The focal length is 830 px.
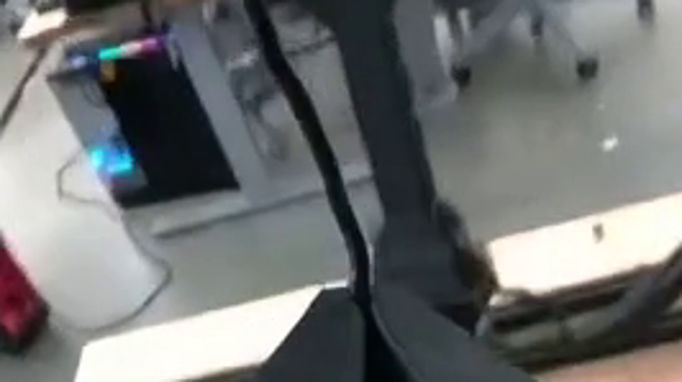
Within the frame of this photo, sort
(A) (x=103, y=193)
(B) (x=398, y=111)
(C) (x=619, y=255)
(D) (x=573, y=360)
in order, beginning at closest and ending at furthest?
1. (B) (x=398, y=111)
2. (D) (x=573, y=360)
3. (C) (x=619, y=255)
4. (A) (x=103, y=193)

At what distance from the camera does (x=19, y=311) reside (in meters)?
2.178

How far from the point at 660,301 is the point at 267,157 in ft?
6.365

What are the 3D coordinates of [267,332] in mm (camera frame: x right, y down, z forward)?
(-75, 142, 837)

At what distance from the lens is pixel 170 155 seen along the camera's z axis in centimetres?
250.1

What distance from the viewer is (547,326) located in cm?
73.1

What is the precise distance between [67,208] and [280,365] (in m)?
2.855

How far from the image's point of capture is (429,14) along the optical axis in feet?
8.041

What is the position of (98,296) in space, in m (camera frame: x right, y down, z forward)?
(-0.689, 0.297, 2.322)

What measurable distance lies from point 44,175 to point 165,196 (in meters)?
0.720

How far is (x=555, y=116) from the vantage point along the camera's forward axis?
7.840 ft

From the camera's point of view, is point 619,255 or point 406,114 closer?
point 406,114

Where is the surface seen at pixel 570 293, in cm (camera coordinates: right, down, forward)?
(20.1, 9.0, 75.0)

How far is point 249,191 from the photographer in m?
2.441

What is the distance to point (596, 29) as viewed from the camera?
8.879 feet

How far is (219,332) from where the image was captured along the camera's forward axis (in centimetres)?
86.0

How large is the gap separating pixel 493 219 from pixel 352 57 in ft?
5.160

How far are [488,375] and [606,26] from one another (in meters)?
2.801

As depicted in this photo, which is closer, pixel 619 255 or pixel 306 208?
pixel 619 255

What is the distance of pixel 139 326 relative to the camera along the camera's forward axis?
215.7 centimetres

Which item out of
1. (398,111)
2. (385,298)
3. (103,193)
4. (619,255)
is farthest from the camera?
(103,193)

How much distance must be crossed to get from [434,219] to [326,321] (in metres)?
0.554

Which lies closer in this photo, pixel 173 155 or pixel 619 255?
pixel 619 255
